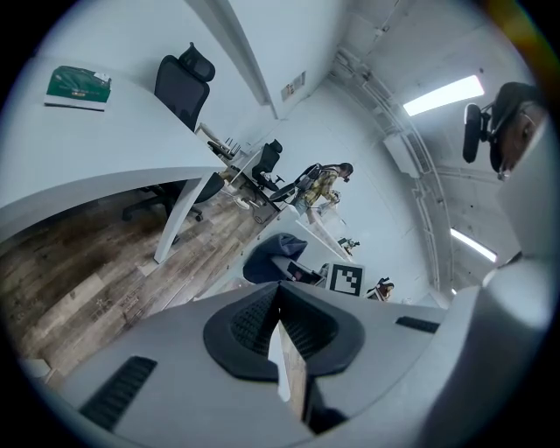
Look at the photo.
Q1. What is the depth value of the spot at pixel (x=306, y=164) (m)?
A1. around 2.620 m

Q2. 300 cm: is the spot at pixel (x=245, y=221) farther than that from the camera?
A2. no

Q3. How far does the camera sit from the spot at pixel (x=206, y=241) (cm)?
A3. around 105.8 cm

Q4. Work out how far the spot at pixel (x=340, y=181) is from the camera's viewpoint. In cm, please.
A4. around 263.7 cm

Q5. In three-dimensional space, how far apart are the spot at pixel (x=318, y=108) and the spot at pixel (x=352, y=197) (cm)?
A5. around 204.5 cm

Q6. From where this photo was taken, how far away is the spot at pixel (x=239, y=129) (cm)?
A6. around 185.1 cm

